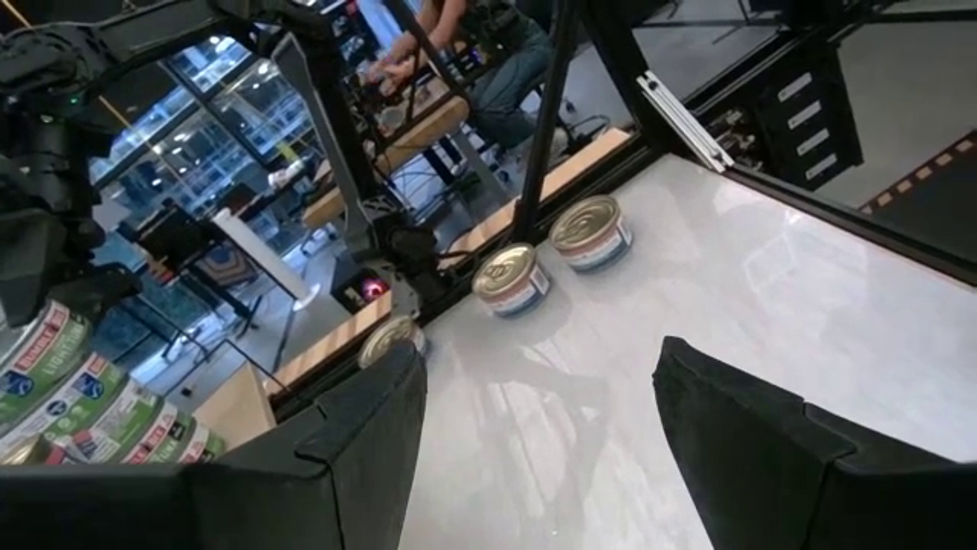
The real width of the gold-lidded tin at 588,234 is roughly 7.6cm.
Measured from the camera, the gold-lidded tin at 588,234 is 52.6cm away.
